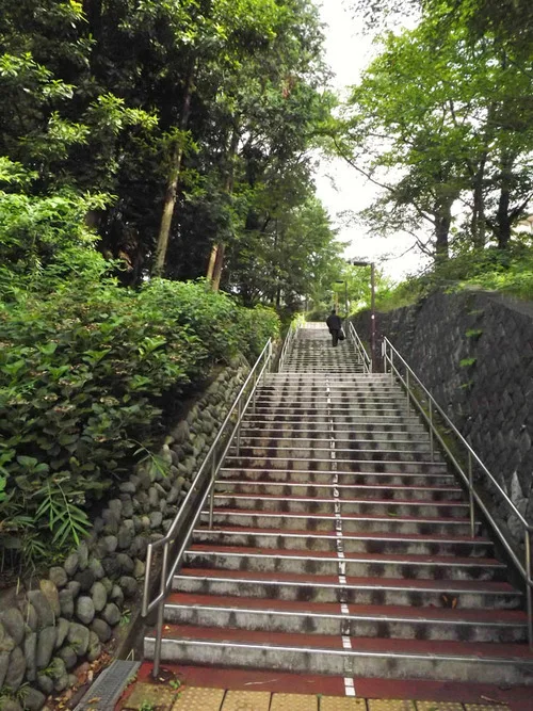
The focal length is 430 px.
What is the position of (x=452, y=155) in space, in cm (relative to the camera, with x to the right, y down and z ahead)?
(451, -486, 1039)

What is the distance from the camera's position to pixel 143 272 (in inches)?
432

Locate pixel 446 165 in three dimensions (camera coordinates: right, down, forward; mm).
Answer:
(4621, -4882, 11016)

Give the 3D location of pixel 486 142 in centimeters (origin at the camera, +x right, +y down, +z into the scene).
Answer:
(505, -489, 982)

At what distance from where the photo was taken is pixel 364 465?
5648 millimetres

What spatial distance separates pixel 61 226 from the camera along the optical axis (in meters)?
6.46

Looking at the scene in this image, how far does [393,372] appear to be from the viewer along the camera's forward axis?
920cm

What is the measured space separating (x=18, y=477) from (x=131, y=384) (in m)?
1.15

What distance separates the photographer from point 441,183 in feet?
34.7

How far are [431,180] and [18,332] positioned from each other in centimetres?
1087

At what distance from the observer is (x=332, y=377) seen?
9.63m

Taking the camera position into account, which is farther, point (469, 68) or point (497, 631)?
point (469, 68)

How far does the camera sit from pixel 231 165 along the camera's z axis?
11781mm

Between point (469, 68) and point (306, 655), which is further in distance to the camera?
point (469, 68)

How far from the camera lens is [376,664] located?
9.70 feet

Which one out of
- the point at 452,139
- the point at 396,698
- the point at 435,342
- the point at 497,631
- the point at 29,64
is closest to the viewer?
the point at 396,698

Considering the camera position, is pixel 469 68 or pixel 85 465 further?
pixel 469 68

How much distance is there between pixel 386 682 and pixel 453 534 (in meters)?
1.89

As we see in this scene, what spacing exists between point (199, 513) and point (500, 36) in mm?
5759

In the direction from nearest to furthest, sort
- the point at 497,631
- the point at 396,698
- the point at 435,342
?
the point at 396,698
the point at 497,631
the point at 435,342

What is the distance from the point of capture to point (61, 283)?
17.5 feet

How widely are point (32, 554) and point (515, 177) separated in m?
12.2

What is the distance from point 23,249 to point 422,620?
20.0 feet
